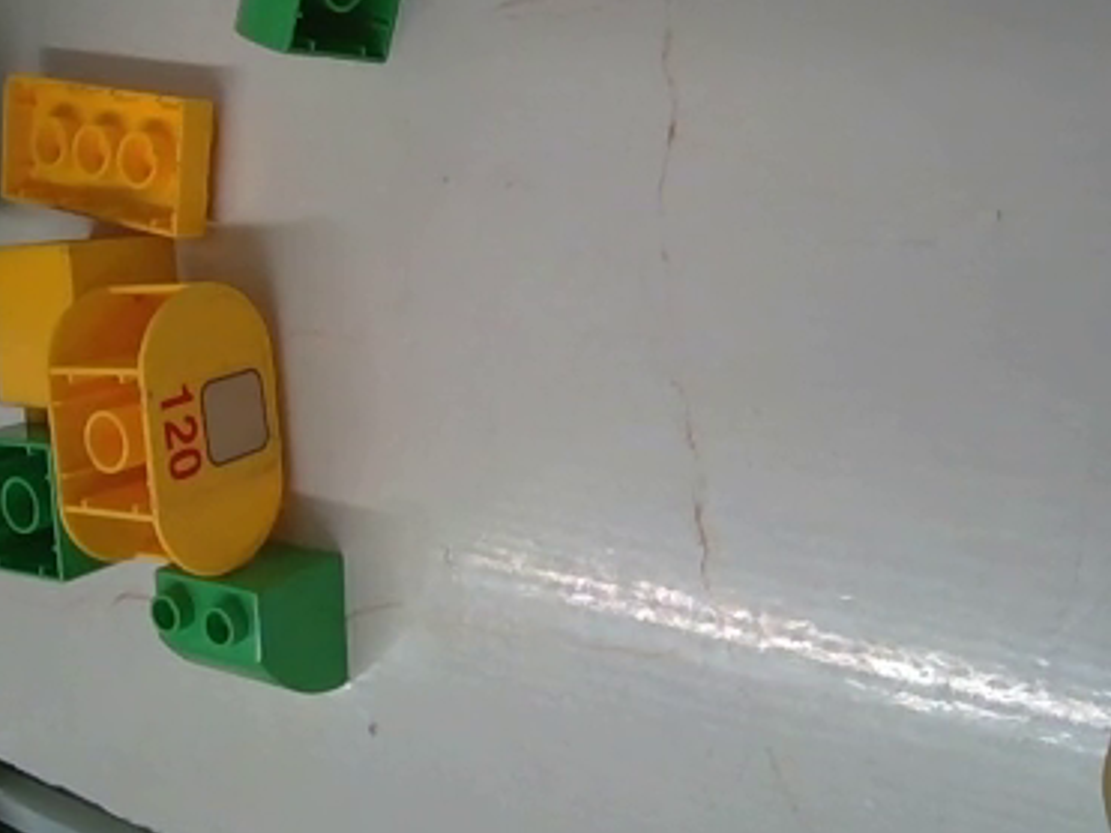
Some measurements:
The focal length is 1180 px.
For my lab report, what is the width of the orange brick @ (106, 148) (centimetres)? My estimate is 3.1 cm.
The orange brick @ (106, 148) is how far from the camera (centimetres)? Depth: 27.9 cm.
